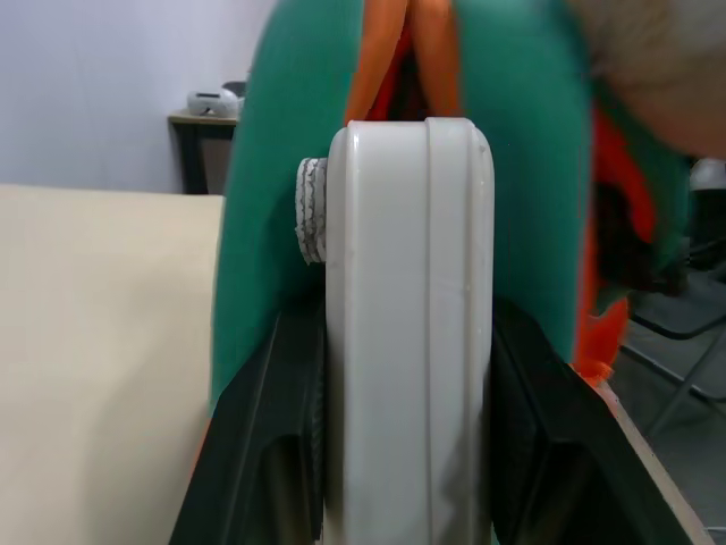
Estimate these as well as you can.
How far from the camera would you say the point at x=506, y=505 is?
=> ~65mm.
Does the point at x=511, y=382 sit beyond the 29mm mark from the camera?
=> Yes.
distance camera the point at x=602, y=53
=> ~94mm.
